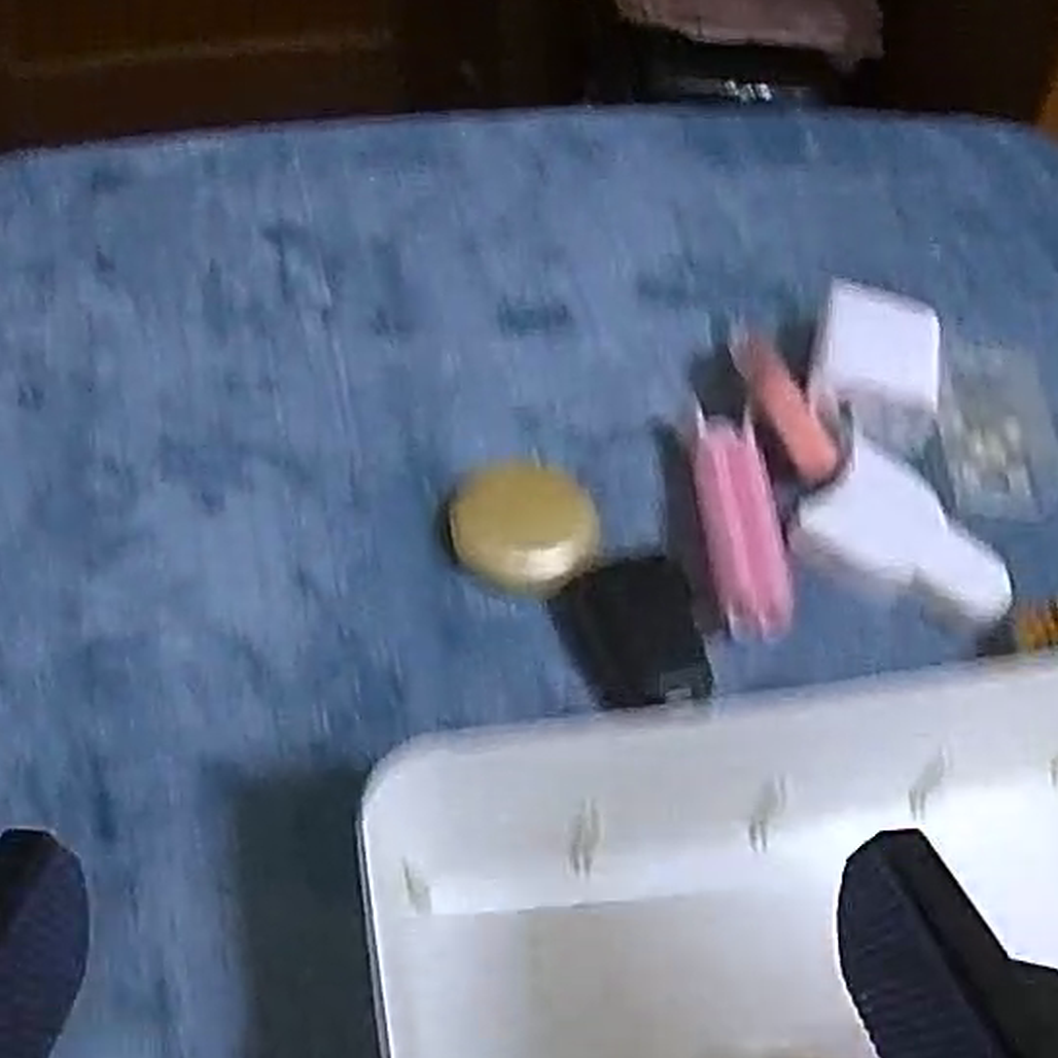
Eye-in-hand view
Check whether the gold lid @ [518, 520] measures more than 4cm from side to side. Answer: Yes
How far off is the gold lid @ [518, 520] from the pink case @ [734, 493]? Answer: 7.9cm
